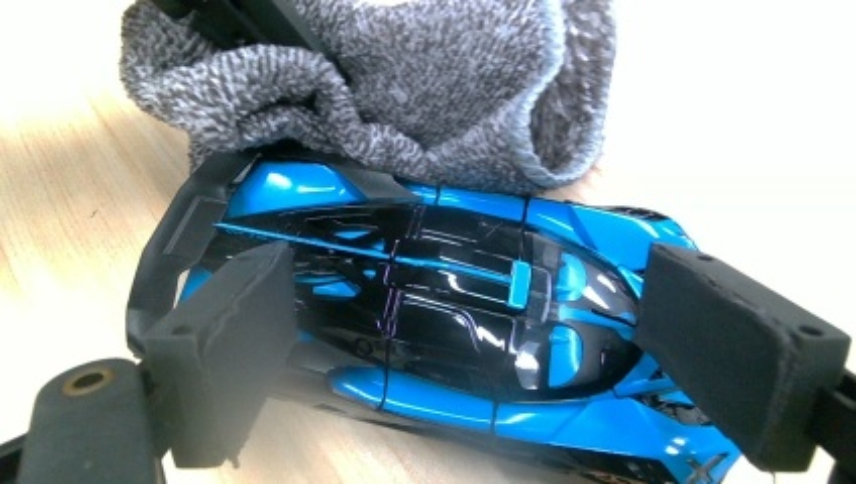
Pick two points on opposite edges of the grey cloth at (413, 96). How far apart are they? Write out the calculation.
Real size ≈ 12.3 cm
Edge pixels: (132, 96), (606, 96)
Apparent size = 606 − 132 = 474 px
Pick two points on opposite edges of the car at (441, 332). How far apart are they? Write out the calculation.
Real size ≈ 6.0 cm
Edge pixels: (425, 427), (466, 190)
Apparent size = √((466 − 425)² + (427 − 190)²) = 241 px
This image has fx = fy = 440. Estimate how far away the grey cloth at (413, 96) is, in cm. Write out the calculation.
Distance = focal length × real size ÷ apparent size = 440 × 12.3 ÷ 474 = 11.4 cm
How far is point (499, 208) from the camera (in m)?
0.115
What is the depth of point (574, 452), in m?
0.090
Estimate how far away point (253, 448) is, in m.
0.112
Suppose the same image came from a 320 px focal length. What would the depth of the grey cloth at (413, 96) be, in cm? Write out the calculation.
Distance = focal length × real size ÷ apparent size = 320 × 12.3 ÷ 474 = 8.3 cm
